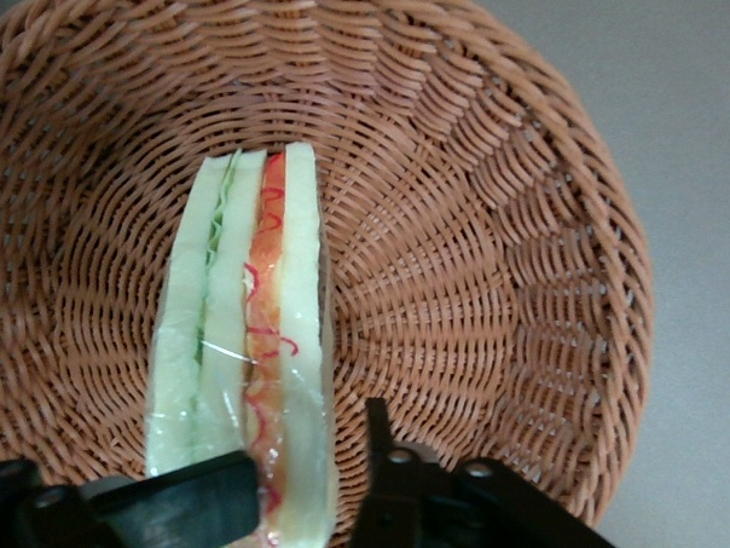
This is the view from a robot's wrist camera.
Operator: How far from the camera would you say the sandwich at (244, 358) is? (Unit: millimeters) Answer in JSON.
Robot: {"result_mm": 150}
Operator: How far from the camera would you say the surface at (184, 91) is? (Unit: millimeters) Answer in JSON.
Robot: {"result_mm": 195}
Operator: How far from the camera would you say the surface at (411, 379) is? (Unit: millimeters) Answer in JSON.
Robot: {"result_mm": 222}
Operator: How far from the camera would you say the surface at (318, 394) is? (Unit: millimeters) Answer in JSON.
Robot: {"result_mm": 149}
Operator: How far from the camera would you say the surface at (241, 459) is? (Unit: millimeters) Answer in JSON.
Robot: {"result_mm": 130}
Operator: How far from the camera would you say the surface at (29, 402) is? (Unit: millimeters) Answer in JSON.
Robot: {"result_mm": 212}
